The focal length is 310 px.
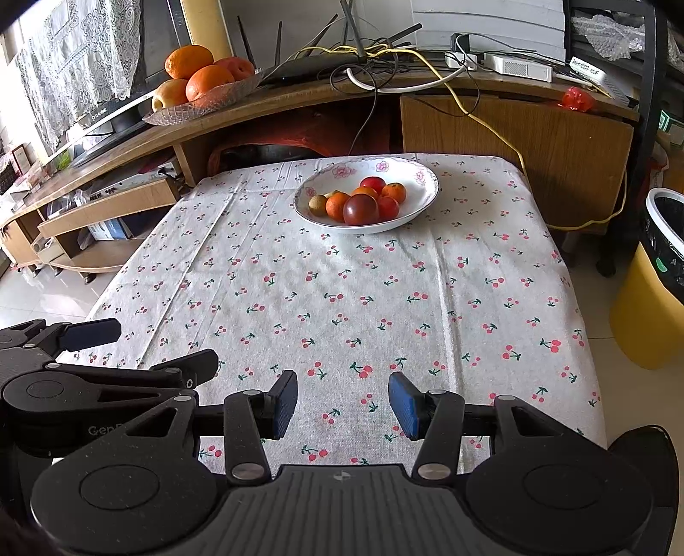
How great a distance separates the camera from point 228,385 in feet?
0.834

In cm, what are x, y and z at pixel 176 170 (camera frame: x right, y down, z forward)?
(-32.9, -25.8, 52.7)

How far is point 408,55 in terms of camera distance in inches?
21.81

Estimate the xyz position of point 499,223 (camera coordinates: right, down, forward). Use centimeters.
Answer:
(18.6, -9.2, 33.6)

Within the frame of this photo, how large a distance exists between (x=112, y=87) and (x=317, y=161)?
65.3 cm

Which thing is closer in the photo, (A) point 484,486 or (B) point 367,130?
(A) point 484,486

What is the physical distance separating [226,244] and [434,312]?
27.8cm

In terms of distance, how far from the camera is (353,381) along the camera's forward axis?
0.242 metres

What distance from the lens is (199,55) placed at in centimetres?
40.3

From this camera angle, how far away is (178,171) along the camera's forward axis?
1.744 ft

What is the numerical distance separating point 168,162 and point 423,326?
56.7 cm

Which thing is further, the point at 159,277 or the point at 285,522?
the point at 159,277

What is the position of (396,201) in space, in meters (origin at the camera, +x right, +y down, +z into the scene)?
(0.066, -0.122, 0.372)

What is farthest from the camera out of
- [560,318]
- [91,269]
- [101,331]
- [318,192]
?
[91,269]

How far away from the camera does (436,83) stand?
1.197 feet

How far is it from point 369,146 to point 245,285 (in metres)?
0.410

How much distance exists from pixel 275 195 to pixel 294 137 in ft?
0.458

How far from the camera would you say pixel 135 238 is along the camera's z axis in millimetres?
760

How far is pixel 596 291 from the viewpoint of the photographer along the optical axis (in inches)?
21.57

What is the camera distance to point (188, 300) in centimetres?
33.3

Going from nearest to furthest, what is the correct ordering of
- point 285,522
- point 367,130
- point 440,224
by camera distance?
point 285,522 → point 440,224 → point 367,130

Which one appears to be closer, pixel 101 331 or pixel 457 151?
pixel 101 331

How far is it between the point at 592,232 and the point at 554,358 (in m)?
0.449
